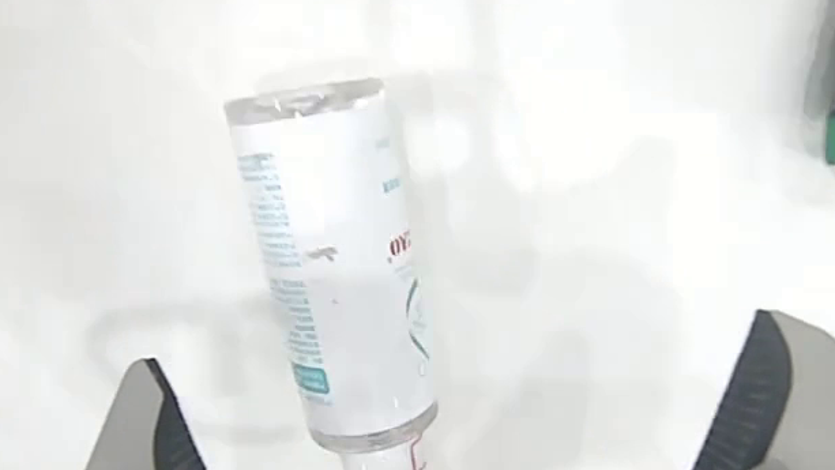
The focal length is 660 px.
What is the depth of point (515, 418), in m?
0.219
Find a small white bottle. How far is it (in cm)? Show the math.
Pixel: (338, 273)
Endpoints: (281, 325), (424, 293)
Span in the image = √((424 − 281)² + (325 − 293)²) = 147 px
True span ≈ 4.0 cm
Depth = focal length × true span / span in the image = 660 × 4.0 / 147 = 18.0 cm
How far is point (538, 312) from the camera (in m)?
0.203
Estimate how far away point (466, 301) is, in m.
0.203
